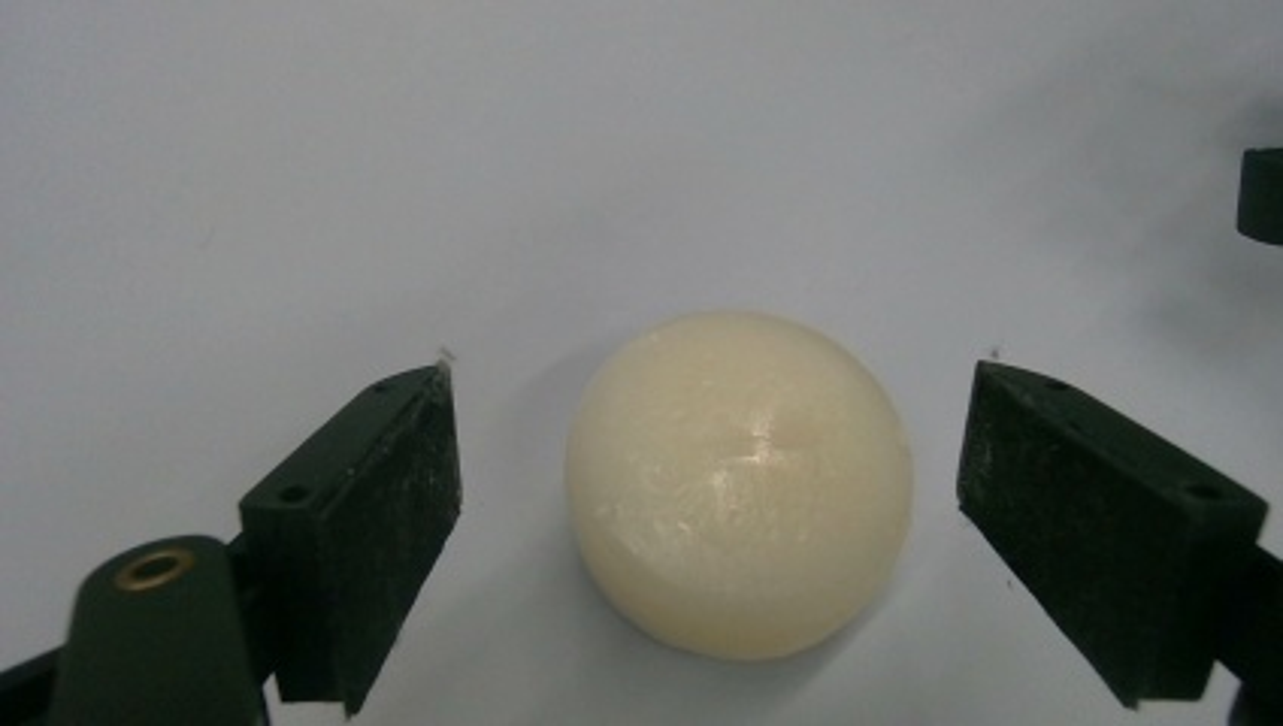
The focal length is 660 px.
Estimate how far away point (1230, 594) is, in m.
0.064
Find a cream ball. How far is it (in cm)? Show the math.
Location: (742, 482)
Edges: (567, 487), (912, 487)
Apparent size = 912 − 567 = 345 px
True size ≈ 6.4 cm
Depth = focal length × true size / apparent size = 660 × 6.4 / 345 = 12.2 cm
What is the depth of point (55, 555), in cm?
13.8
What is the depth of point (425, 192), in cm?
19.5
